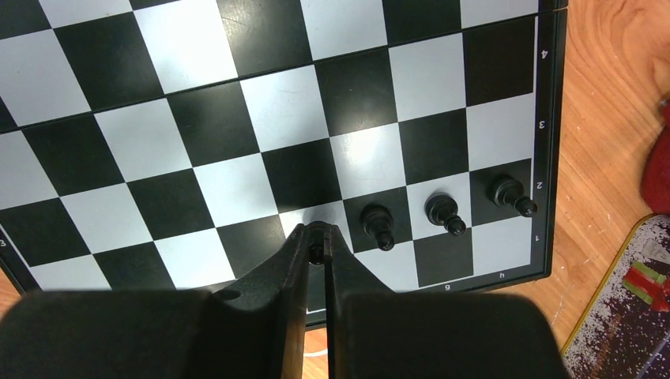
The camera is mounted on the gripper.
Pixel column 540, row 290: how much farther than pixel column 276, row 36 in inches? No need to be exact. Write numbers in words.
three inches

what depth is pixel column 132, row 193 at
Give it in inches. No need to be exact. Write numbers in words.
six inches

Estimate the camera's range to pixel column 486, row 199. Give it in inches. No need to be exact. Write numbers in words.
seven inches

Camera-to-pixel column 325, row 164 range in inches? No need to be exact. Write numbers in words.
six inches

